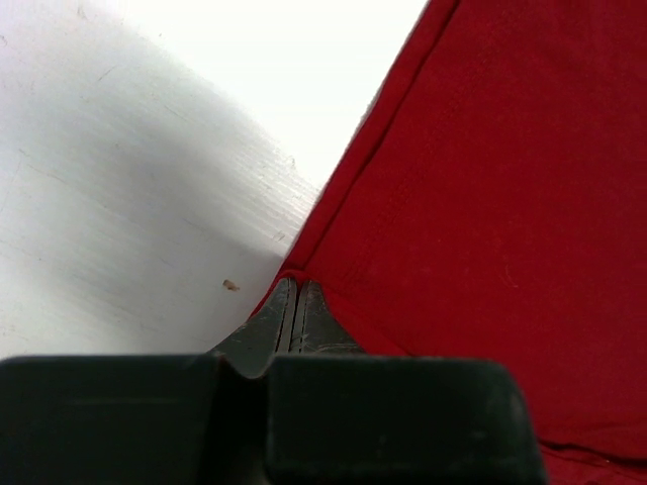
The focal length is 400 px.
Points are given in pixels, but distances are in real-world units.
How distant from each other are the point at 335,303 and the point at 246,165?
0.071 metres

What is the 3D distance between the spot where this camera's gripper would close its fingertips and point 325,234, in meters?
0.029

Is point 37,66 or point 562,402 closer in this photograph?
point 37,66

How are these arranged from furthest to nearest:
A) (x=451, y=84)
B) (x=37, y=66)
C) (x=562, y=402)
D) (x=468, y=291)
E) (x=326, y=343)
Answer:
(x=562, y=402) → (x=468, y=291) → (x=451, y=84) → (x=37, y=66) → (x=326, y=343)

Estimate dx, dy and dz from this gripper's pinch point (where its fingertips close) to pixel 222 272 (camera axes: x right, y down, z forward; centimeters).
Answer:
(-3.3, -0.6, 1.4)

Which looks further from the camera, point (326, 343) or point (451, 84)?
point (451, 84)

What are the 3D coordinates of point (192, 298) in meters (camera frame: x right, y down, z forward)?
(-0.051, 0.022, 0.165)

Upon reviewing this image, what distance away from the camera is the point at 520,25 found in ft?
0.494

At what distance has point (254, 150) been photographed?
0.149 meters

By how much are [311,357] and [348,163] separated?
0.428 ft

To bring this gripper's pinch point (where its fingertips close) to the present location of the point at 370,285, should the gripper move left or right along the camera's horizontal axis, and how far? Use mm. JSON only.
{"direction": "right", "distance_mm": 30}

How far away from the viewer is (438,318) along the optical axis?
190 mm

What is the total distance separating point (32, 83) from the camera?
129 millimetres

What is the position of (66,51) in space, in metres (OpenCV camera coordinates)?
(-0.081, -0.064, 0.128)

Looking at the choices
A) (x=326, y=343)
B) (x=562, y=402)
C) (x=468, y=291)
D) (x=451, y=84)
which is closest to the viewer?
(x=326, y=343)

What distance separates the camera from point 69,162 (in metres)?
0.139

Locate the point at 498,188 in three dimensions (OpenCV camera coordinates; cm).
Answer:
(8.0, -2.5, 17.3)

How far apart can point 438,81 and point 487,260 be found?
0.084 meters

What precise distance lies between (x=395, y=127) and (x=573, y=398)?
0.626ft

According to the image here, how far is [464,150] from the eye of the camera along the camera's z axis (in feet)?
0.539

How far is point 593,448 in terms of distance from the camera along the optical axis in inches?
9.61

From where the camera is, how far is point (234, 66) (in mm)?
138

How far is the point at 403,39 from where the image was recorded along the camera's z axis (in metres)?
0.145

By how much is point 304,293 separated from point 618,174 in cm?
16.1

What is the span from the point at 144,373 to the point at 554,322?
0.221 m

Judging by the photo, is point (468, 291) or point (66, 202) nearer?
point (66, 202)

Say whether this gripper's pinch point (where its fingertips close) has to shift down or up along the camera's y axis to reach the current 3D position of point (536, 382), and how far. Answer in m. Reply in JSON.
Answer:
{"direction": "down", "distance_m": 0.058}
